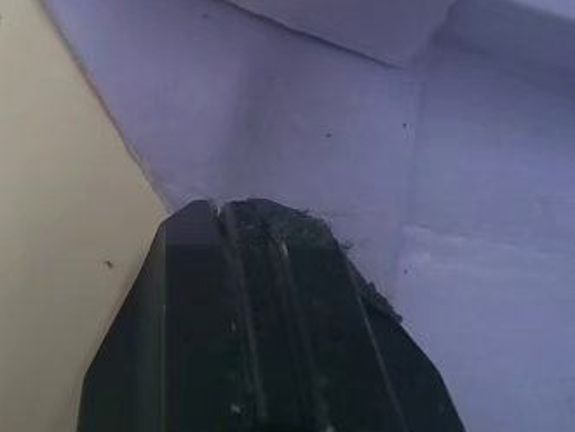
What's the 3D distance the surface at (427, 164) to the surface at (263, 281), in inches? It's about 1.8 inches.
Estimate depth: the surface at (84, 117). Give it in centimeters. Estimated at 10.0 centimeters.
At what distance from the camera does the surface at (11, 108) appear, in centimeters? It's about 9.7 centimeters away.
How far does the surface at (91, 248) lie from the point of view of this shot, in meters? 0.096 meters from the camera.
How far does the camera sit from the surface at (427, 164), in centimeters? 10.6 centimeters, roughly.
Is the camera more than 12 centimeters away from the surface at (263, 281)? No
